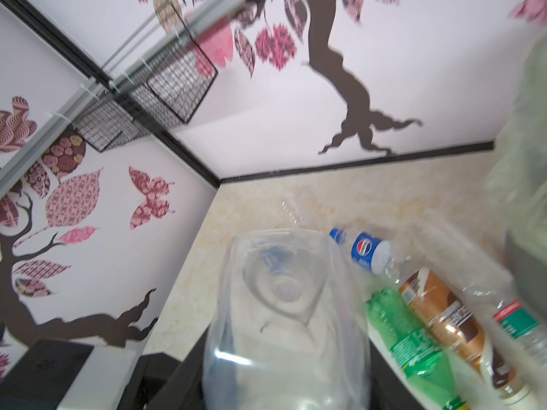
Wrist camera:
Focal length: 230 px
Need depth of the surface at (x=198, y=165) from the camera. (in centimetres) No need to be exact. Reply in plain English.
From the lens, the surface at (x=198, y=165) is about 85 cm away.
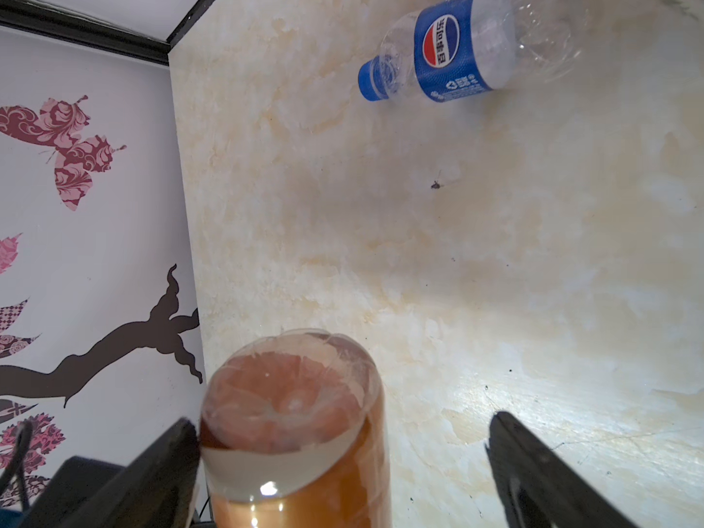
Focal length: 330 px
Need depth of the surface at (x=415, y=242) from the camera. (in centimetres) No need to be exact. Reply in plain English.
From the lens, the surface at (x=415, y=242) is about 30 cm away.
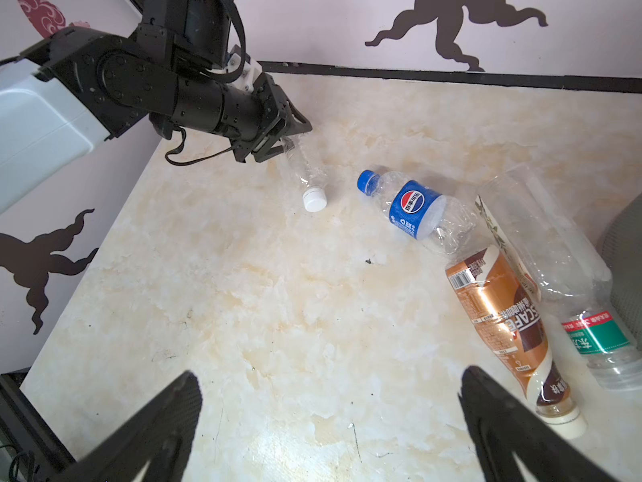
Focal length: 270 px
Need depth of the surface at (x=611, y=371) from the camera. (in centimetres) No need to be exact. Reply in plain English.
From the lens, the surface at (x=611, y=371) is about 22 cm away.
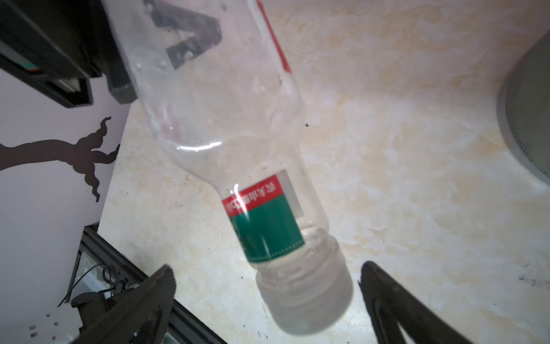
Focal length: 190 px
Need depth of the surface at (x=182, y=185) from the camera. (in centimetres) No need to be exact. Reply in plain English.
From the lens, the surface at (x=182, y=185) is about 46 cm away.
